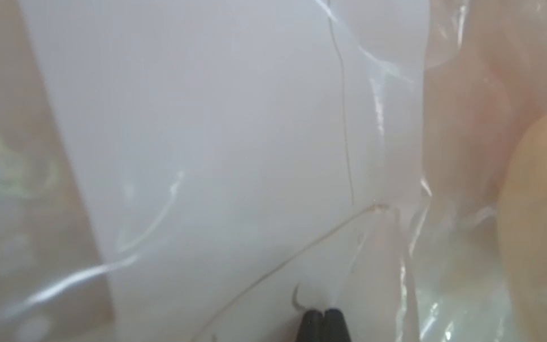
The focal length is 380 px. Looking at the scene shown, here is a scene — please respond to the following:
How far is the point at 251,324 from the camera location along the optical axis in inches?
3.83

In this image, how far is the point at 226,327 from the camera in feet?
0.315

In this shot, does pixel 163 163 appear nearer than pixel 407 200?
Yes

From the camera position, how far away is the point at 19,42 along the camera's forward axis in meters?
0.067

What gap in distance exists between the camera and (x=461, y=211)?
10.8 centimetres

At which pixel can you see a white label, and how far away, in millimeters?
(199,74), 78 millimeters

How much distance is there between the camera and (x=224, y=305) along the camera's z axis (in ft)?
0.312

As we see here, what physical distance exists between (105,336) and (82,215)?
2.6 cm

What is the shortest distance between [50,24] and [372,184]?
77 mm

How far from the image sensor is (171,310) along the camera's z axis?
92 mm

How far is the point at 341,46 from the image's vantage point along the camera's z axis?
85 mm

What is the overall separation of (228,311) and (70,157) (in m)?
0.047

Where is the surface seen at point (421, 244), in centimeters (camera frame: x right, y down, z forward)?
(4.3, 1.9, 10.8)

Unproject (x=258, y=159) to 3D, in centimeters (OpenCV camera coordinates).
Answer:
(-0.3, -0.3, 8.9)

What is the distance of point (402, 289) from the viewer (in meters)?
0.108
